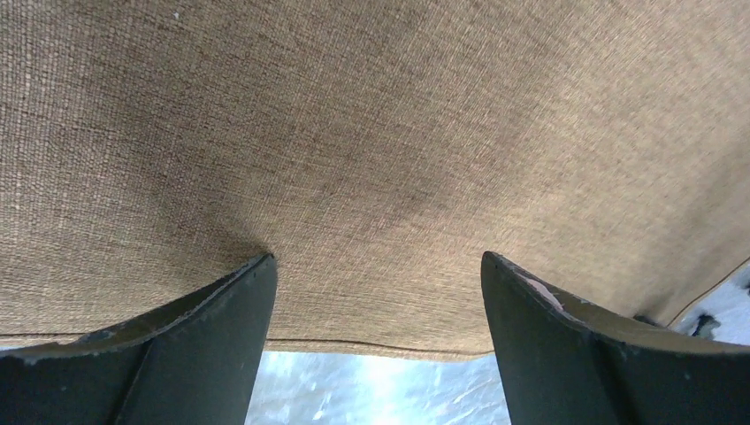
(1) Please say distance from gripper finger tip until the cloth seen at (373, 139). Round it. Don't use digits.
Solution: five centimetres
